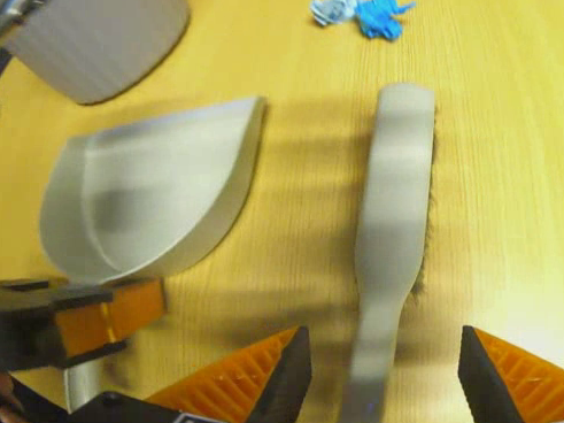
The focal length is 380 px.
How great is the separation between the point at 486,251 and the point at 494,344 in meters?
0.096

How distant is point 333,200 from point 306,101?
0.093 metres

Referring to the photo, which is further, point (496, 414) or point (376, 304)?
point (376, 304)

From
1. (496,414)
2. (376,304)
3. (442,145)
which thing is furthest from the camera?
(442,145)

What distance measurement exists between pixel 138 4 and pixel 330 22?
177mm

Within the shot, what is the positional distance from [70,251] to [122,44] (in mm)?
197

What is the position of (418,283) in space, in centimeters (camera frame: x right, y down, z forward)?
(7.8, 4.9, 20.1)

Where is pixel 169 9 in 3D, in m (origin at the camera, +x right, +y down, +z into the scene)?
(-0.123, -0.209, 0.292)

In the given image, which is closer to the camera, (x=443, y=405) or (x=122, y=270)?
(x=443, y=405)

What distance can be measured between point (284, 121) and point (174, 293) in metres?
0.161

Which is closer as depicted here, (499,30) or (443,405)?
(443,405)

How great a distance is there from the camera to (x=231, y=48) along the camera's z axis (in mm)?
311

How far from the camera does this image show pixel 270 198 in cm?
24.8

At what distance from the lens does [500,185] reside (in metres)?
0.205

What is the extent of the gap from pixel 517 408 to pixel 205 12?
0.442m

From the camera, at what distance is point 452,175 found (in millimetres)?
217

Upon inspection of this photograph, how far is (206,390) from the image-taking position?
4.21 inches

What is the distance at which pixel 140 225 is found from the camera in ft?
0.854

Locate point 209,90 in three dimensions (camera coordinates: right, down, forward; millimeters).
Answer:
(-67, -114, 298)

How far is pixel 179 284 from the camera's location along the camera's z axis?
9.65 inches

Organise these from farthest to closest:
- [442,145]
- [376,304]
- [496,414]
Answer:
[442,145] > [376,304] > [496,414]

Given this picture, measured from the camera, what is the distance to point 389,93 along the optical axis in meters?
0.191

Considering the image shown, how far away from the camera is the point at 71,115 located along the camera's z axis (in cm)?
34.5
